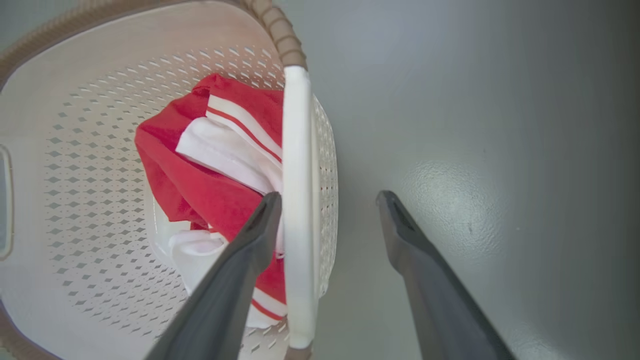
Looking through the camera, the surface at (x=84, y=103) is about 8.1 inches away.
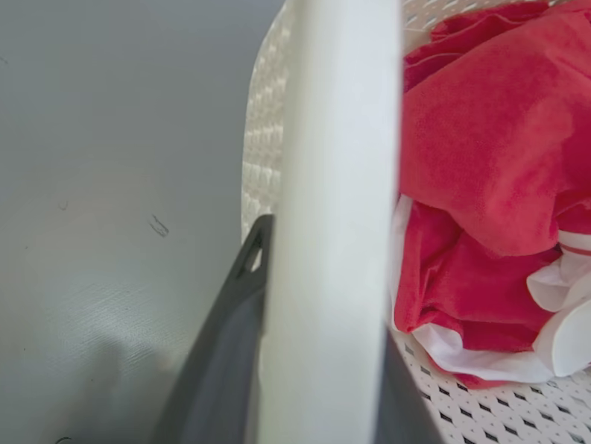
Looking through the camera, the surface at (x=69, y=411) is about 14.5 inches away.
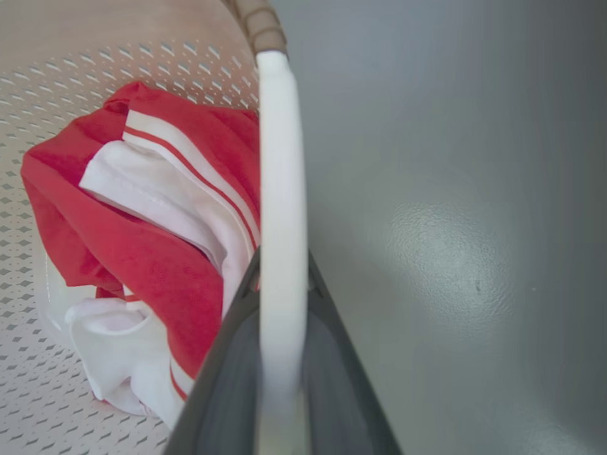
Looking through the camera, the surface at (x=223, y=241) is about 5.5 inches away.
